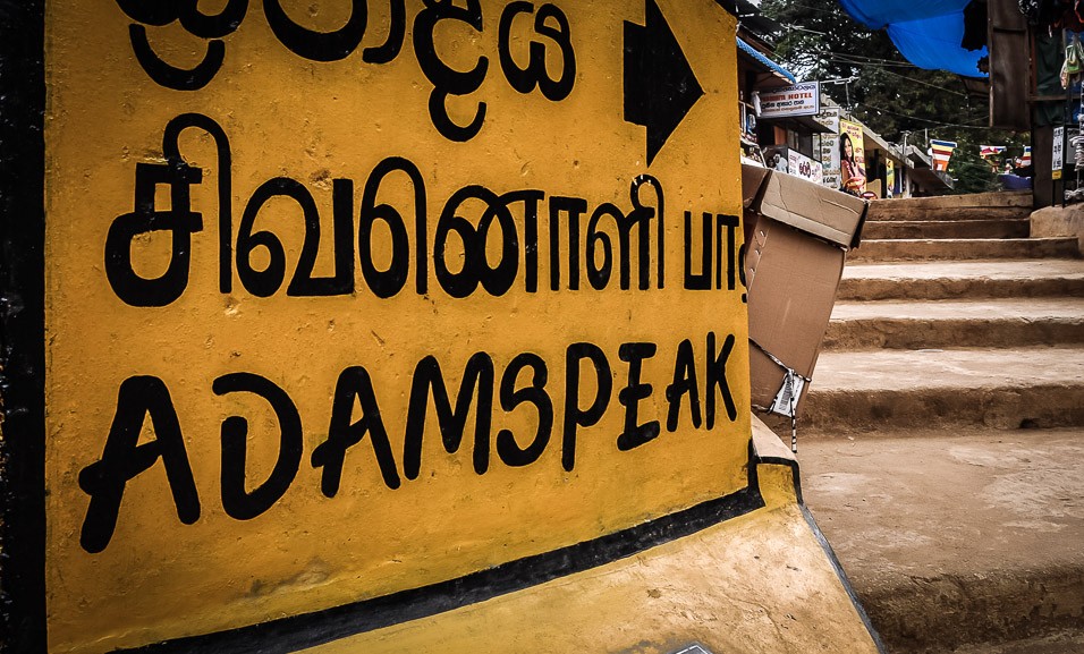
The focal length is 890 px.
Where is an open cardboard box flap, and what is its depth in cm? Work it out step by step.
Location: (805, 205)
Edge pixels: (742, 179), (861, 228)
Size in pixels = √((861 − 742)² + (228 − 179)²) = 129 px
Physical size ≈ 41.2 cm
Distance = focal length × physical size / size in pixels = 890 × 41.2 / 129 = 284.2 cm
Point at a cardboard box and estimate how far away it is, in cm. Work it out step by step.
Location: (792, 278)
Edge pixels: (778, 412), (803, 180)
Size in pixels = √((803 − 778)² + (412 − 180)²) = 233 px
Physical size ≈ 75.8 cm
Distance = focal length × physical size / size in pixels = 890 × 75.8 / 233 = 289.5 cm
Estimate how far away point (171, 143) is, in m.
2.016
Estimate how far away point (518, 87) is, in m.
2.305
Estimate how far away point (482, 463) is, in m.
2.281
